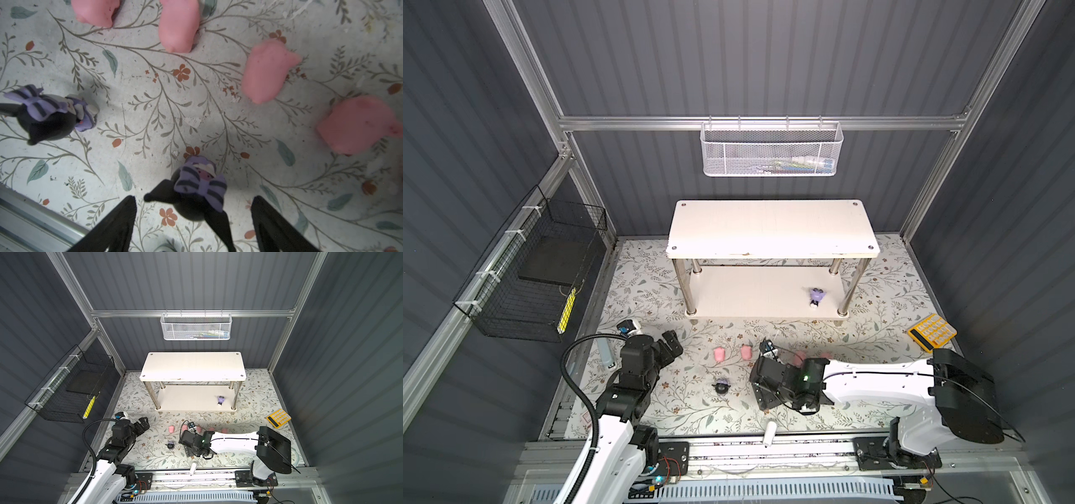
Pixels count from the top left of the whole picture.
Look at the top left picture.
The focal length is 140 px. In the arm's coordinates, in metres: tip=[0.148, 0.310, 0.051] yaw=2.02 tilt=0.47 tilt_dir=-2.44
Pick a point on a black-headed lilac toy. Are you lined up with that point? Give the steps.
Black-headed lilac toy: at (199, 189)
Going straight down, the gripper lands at: (192, 203)
Offset right in the image ≈ 0.005 m
Offset up in the image ≈ 0.015 m
Image right, in the arm's axes = (cos(yaw), sin(yaw)) = (cos(2.02), sin(2.02)) = (-0.434, 0.901)
Image up, in the arm's axes = (-sin(yaw), cos(yaw)) = (-0.901, -0.434)
Move = offset right * image right + offset up * image up = 0.005 * (-0.434, 0.901) + 0.015 * (-0.901, -0.434) = (-0.016, -0.002) m
Target = tip + move = (0.148, 0.310) + (-0.016, -0.002) = (0.132, 0.308) m
Length of the move = sqrt((-0.016)^2 + (-0.002)^2) = 0.016 m
Lined up (within 0.02 m)? 0.016 < 0.02, so yes
